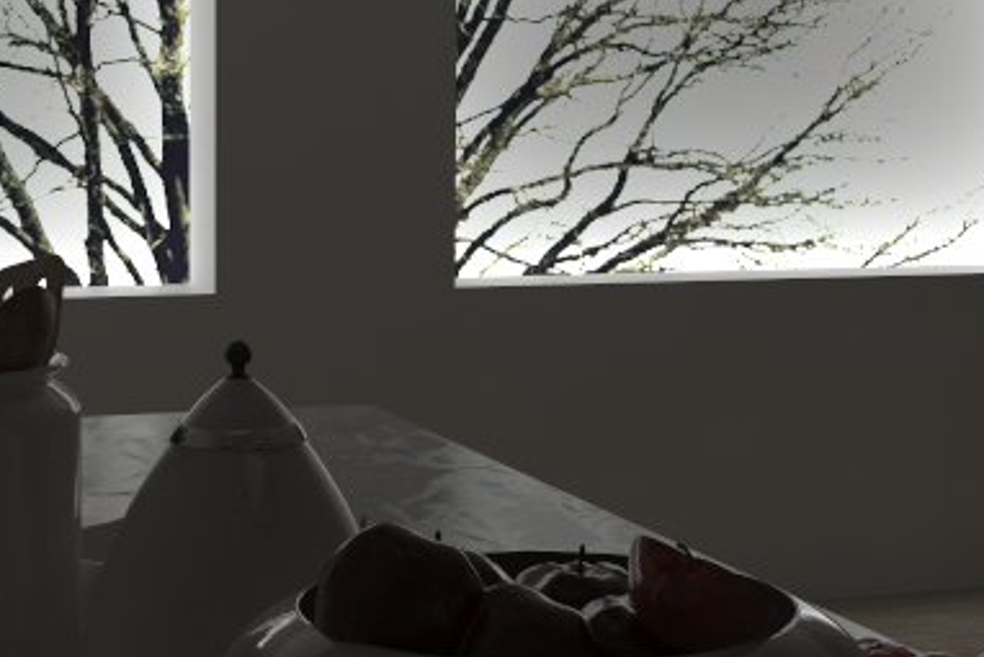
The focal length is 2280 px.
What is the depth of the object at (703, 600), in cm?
90.4
